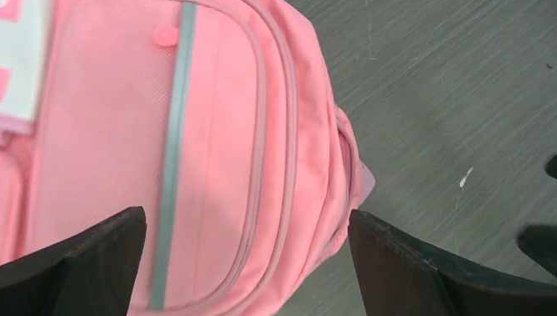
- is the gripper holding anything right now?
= No, the jaws are open and don't appear to be gripping anything.
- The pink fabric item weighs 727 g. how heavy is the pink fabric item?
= The pink fabric item weighs 727 g.
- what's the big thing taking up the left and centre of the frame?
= It looks like a pink fabric bag with piped seams.
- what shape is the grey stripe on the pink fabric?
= long, narrow, straight strip
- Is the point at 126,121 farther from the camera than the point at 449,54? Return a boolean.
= false
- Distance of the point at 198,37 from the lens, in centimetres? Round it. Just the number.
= 25
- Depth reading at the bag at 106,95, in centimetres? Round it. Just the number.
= 24
